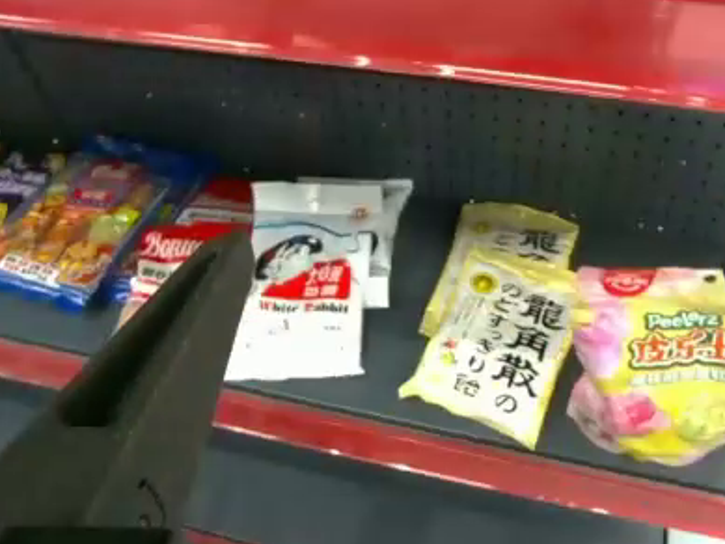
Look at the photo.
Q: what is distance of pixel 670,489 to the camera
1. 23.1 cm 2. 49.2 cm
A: 2
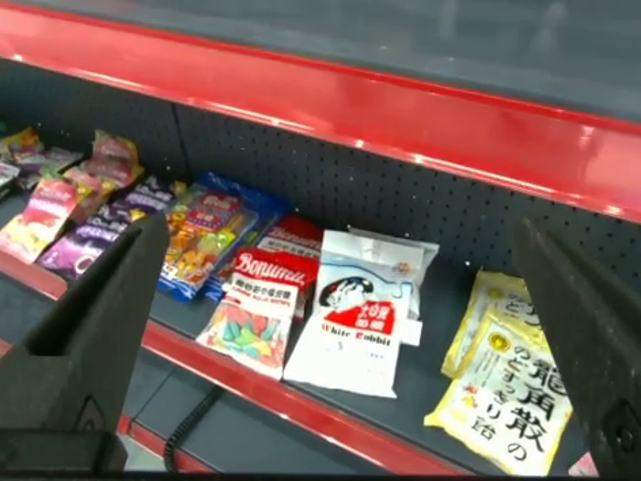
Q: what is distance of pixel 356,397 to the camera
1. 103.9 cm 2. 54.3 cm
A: 2
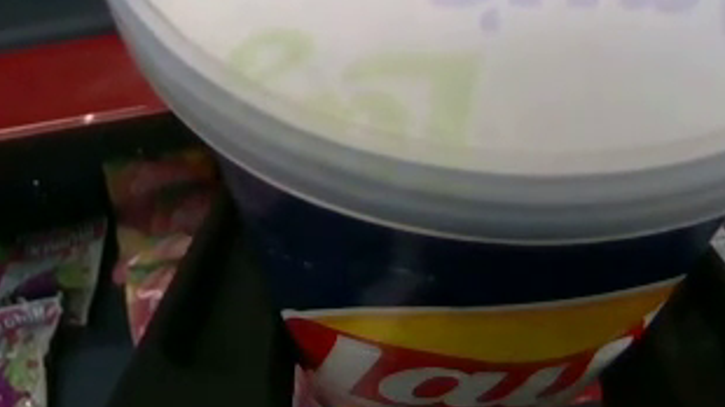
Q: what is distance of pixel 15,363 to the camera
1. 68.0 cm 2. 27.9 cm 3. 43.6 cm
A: 1
